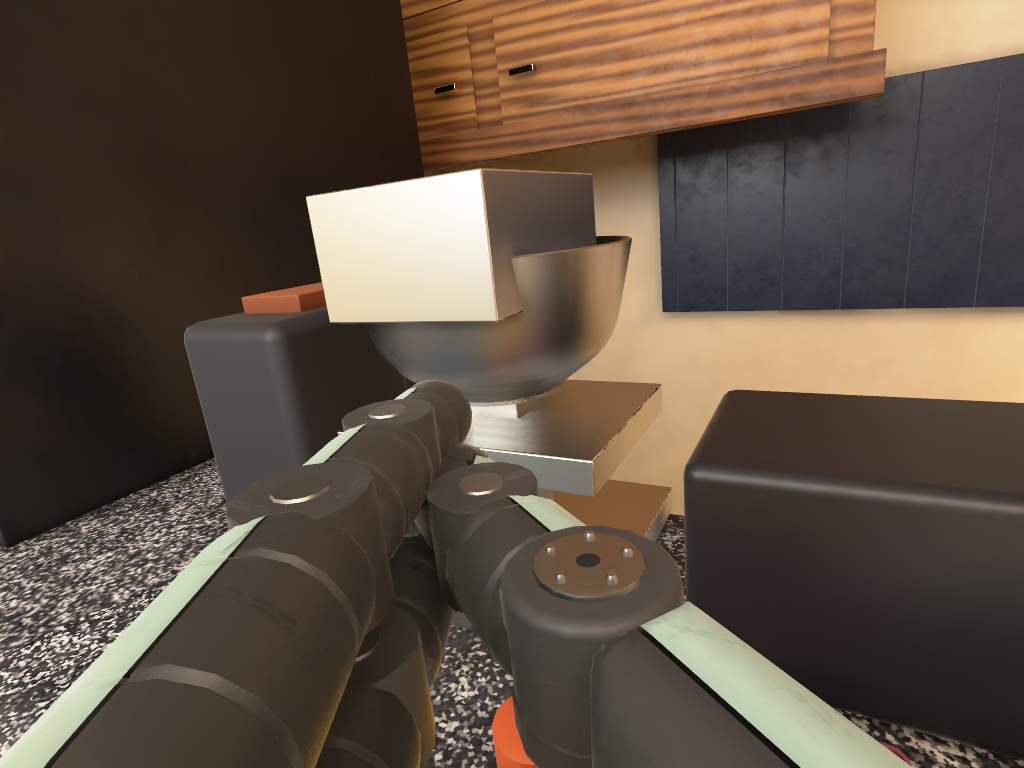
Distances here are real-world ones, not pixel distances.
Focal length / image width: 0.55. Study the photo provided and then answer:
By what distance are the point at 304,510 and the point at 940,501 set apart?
354 millimetres

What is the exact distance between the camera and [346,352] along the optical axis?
66.9cm

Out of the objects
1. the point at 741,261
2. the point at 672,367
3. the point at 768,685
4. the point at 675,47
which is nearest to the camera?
the point at 768,685

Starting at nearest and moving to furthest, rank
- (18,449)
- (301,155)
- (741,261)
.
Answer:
(18,449) < (301,155) < (741,261)

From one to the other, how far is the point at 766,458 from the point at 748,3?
1259mm

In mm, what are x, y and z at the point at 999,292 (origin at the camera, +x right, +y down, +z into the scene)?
(1225, -230, 1437)

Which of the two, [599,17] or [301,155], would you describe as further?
[599,17]

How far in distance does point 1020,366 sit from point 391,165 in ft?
5.510

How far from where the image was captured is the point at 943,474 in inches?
13.00

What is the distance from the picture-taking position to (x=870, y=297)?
157.1cm

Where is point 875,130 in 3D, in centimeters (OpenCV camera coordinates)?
(92.9, -64.8, 146.1)

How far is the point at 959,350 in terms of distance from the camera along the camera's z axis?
5.063ft

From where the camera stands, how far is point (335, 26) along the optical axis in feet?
3.819

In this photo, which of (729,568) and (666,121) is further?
(666,121)

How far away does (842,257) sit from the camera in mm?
1575

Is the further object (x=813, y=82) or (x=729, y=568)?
(x=813, y=82)

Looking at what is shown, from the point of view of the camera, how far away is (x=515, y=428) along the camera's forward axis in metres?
0.504

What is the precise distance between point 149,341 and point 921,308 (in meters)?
1.808

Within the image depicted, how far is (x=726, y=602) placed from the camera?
392 millimetres

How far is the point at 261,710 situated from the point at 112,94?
1033mm

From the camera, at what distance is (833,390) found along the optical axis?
1.719 meters

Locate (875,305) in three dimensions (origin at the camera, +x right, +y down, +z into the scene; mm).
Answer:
(999, -216, 1571)

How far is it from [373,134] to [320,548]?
1.356 metres
